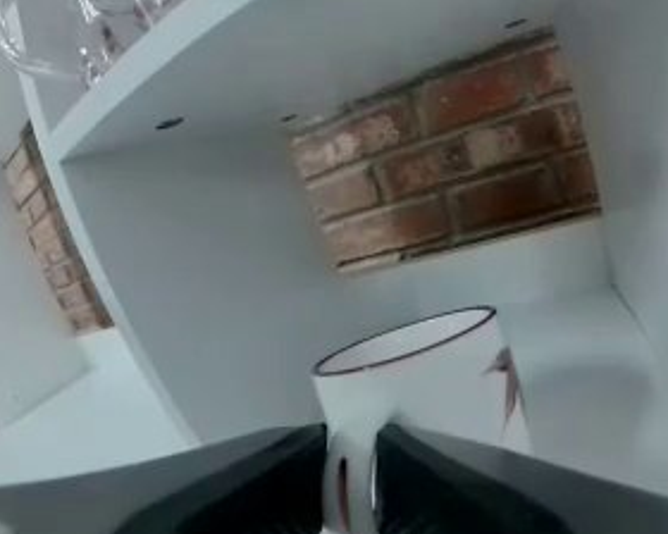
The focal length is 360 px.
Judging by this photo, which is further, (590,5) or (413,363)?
(590,5)

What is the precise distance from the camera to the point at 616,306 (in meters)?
0.245

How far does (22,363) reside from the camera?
24.12 inches

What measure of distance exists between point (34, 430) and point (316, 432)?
675mm

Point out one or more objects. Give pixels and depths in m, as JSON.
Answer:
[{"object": "white cup", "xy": [421, 370], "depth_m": 0.102}, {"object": "brick wall", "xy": [447, 168], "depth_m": 0.382}, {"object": "white shelf", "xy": [652, 346], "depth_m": 0.191}]

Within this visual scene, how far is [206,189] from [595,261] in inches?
12.57

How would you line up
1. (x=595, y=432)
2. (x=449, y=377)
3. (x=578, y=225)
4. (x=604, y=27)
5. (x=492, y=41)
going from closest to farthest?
(x=449, y=377) < (x=604, y=27) < (x=595, y=432) < (x=492, y=41) < (x=578, y=225)

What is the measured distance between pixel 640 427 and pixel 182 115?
29.3 cm

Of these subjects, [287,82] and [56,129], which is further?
[287,82]

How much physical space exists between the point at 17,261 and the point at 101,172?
0.735 meters

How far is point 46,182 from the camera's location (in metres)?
0.686

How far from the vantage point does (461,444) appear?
88mm

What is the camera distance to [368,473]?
0.100m

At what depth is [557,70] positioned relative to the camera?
11.78 inches

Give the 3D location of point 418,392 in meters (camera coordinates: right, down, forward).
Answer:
(0.025, 0.037, 0.102)

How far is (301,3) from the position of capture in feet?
0.338

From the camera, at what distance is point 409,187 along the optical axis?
0.408 meters

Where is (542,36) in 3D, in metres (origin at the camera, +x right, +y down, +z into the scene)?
(0.208, -0.231, 0.292)
